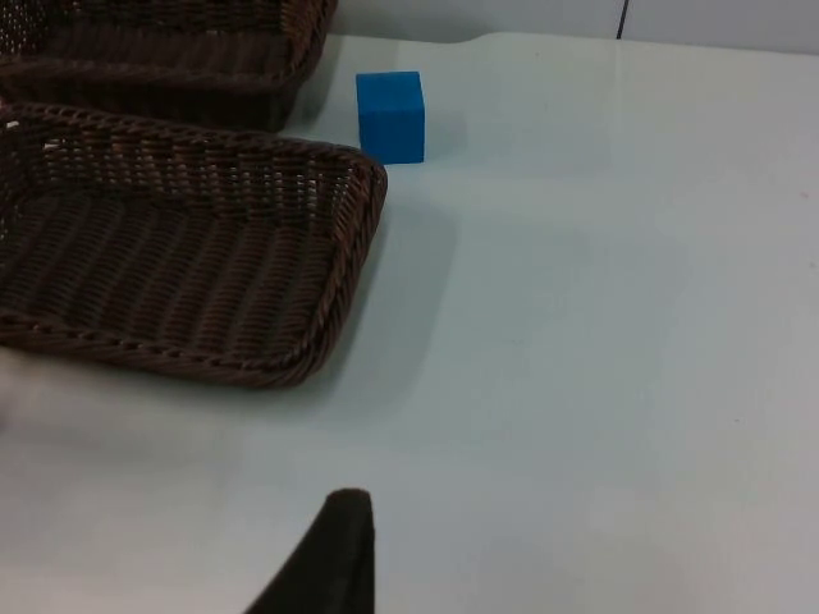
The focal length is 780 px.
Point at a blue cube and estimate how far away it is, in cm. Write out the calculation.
Pixel: (390, 96)
Opposite edges: (389, 73), (394, 163)
Span in pixels = sqrt((394 - 389)^2 + (163 - 73)^2) = 90 px
Physical span ≈ 6.6 cm
Distance = focal length * physical span / span in pixels = 780 * 6.6 / 90 = 57.2 cm
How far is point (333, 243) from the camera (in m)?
0.528
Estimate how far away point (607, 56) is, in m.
0.702
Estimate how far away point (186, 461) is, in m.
0.436
